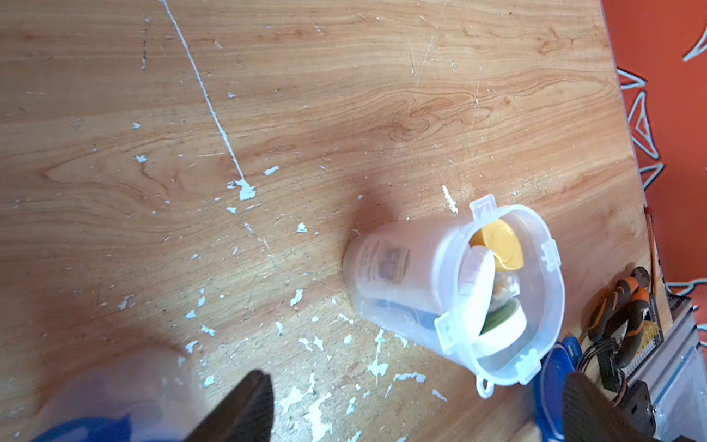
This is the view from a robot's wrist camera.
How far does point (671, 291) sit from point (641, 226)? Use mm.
193

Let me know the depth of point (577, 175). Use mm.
417

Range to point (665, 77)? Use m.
0.483

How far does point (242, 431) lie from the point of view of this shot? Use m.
0.090

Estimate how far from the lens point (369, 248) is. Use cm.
25.0

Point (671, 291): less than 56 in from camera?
yes

